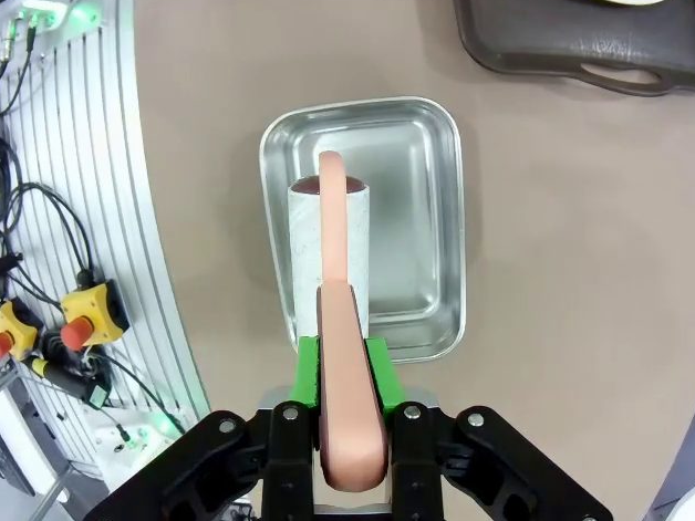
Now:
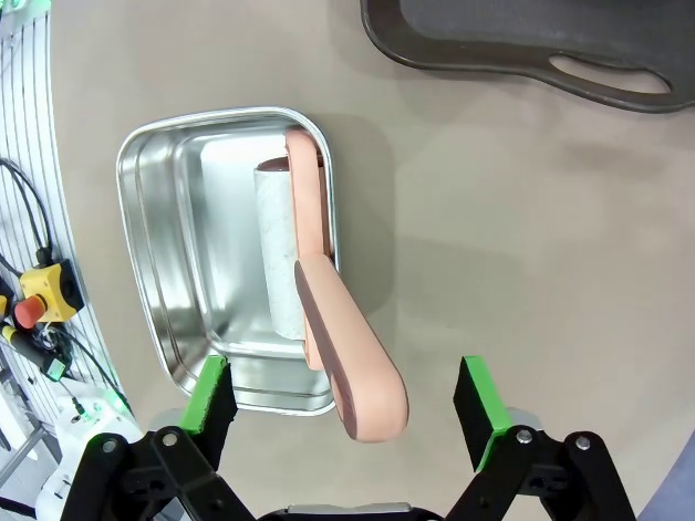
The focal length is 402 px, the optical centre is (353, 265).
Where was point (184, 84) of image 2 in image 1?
[295, 85]
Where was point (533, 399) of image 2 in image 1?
[591, 336]
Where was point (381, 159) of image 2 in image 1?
[469, 144]
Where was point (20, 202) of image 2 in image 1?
[55, 226]
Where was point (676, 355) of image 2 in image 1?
[691, 287]
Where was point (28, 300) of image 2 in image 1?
[72, 323]
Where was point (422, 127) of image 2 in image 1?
[497, 118]
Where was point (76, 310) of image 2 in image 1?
[123, 330]
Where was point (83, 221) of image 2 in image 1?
[177, 218]
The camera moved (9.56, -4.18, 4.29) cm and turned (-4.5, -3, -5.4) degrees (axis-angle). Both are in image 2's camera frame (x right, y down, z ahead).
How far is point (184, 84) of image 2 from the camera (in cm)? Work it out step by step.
Same point in image 1: (295, 85)
Lens distortion: too large to triangulate
Estimated depth ≈ 22.9 cm
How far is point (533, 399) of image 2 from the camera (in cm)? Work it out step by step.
Same point in image 1: (591, 336)
Lens distortion: too large to triangulate
Estimated depth ≈ 28.2 cm
